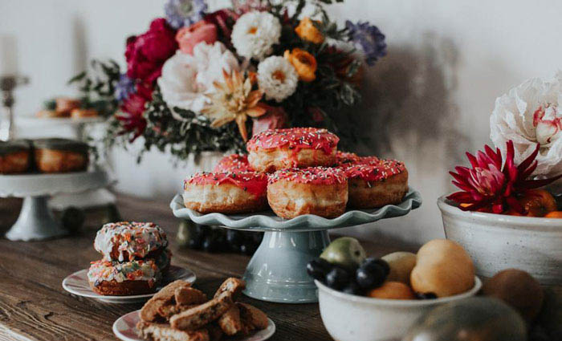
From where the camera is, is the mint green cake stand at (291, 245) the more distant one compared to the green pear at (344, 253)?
Yep
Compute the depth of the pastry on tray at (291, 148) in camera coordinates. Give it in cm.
99.6
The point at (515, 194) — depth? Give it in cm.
92.6
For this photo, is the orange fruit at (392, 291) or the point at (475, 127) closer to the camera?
orange fruit at (392, 291)
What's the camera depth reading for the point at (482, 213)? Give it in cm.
89.2
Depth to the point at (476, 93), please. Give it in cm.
117.1
